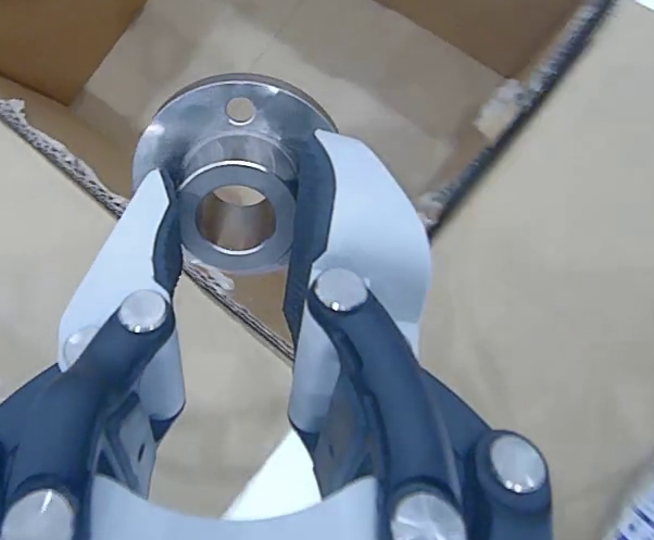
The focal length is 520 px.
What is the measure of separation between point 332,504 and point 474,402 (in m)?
0.19

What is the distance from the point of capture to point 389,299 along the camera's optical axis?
3.52 inches

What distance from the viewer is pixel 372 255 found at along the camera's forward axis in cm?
9.0

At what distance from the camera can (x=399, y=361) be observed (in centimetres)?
8.0

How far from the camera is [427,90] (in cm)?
40.3

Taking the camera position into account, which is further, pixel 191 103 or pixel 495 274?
pixel 495 274

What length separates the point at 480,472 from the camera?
0.08 meters

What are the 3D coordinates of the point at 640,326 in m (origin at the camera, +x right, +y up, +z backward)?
(0.125, -0.023, -0.237)

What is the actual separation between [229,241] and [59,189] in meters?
0.18

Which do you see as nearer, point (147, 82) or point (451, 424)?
point (451, 424)

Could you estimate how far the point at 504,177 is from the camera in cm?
25.0

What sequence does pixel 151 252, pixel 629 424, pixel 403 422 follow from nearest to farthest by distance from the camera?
pixel 403 422, pixel 151 252, pixel 629 424

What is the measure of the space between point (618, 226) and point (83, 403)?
0.754ft

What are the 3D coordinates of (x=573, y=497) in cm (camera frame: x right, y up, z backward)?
(9.6, -9.0, -24.4)

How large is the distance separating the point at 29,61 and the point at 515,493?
1.314ft

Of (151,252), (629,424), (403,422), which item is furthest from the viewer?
(629,424)

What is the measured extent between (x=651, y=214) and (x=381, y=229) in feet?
0.63

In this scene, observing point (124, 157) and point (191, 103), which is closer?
point (191, 103)

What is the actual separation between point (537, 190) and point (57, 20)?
1.099 feet

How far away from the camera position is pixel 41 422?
7.1 cm

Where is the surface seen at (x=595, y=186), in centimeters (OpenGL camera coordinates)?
(11.6, 3.4, -24.2)

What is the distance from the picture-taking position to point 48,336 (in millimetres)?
261

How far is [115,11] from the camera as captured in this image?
0.39 m
